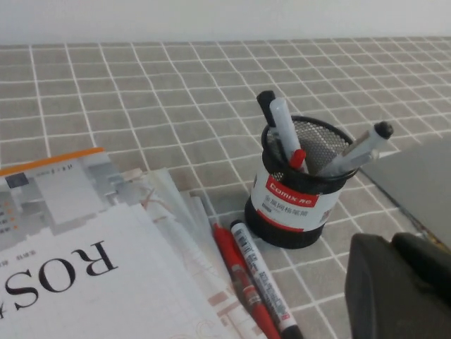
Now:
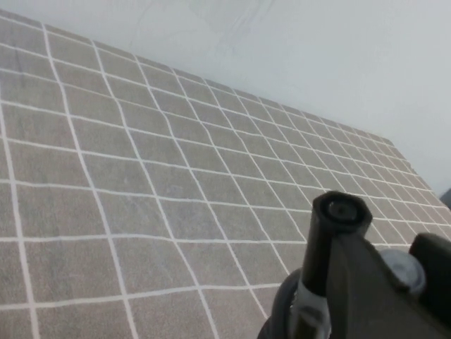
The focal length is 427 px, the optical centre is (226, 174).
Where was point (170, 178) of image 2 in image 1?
[246, 104]
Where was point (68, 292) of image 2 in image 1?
[202, 160]
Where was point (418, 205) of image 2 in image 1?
out of view
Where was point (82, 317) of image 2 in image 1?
[210, 168]
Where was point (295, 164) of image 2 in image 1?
[338, 76]
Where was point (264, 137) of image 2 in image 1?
[313, 63]
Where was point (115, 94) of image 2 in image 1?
[207, 64]
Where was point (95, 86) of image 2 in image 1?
[194, 63]
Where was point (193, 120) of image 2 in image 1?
[258, 66]
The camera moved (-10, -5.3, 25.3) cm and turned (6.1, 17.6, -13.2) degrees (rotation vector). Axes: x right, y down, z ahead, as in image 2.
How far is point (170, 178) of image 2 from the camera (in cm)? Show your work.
In image 1: (246, 104)
Lens distortion: small
With the camera's turn undone = (246, 104) rotated by (-6.1, -17.6, 13.2) degrees = (125, 140)
Parallax in x = 125 - 170 = -45 px
Pixels from centre = 125 - 226 = -101 px
Depth = (focal length * move right - pixels from centre * move ahead) / parallax = (427 * (-10) - (-101) * 25.3) / (-45) = (-4270 - (-2555.3)) / (-45) = -1714.7 / (-45) = 38.1 cm
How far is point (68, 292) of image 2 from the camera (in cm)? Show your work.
In image 1: (202, 160)
Lens distortion: small
With the camera's turn undone = (202, 160) rotated by (-6.1, -17.6, 13.2) degrees = (63, 185)
Parallax in y = 185 - 292 = -107 px
Pixels from centre = 185 - 174 = 11 px
Depth = (focal length * move down - pixels from centre * move ahead) / parallax = (427 * (-5.3) - 11 * 25.3) / (-107) = (-2263.1 - 278.3) / (-107) = -2541.4 / (-107) = 23.8 cm
